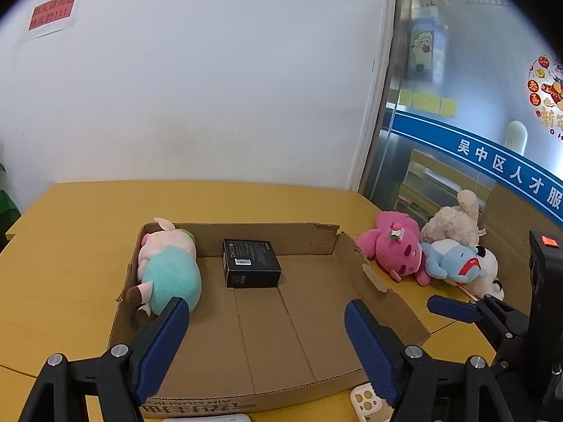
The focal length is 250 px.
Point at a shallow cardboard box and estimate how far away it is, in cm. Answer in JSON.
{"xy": [256, 348], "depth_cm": 33.4}
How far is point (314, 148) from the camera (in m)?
0.945
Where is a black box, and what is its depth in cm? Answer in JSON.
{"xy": [252, 265], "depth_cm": 43.4}
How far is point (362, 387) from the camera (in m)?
0.287
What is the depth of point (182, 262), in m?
0.338
